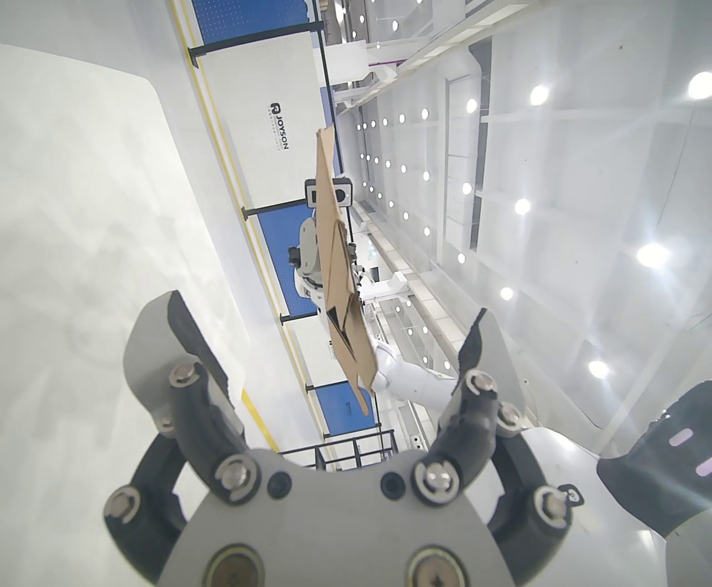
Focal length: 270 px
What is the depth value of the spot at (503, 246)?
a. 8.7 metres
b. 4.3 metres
b
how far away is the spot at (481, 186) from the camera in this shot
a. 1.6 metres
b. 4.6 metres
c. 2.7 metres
b
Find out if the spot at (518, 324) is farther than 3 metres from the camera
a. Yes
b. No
a
